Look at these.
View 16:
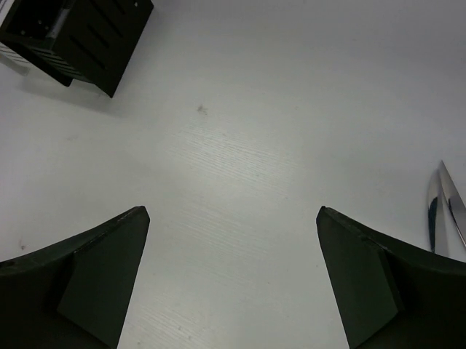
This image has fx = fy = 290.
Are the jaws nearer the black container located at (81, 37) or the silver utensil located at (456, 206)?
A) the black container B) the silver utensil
B)
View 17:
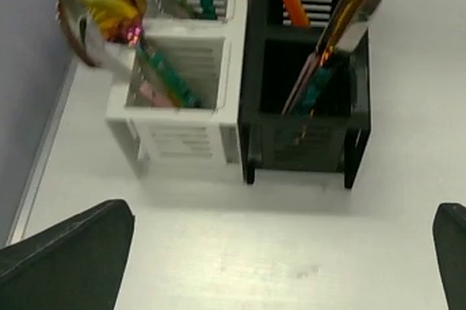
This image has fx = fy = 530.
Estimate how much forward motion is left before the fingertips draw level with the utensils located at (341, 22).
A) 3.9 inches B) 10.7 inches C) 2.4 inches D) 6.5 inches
B)
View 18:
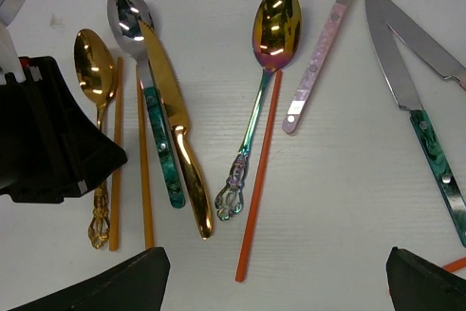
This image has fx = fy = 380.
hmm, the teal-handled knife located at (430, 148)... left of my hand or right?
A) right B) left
A)
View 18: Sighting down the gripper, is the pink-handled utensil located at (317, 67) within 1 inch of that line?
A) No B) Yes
A)
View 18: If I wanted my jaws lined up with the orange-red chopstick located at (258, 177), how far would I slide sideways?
0.6 inches to the left.
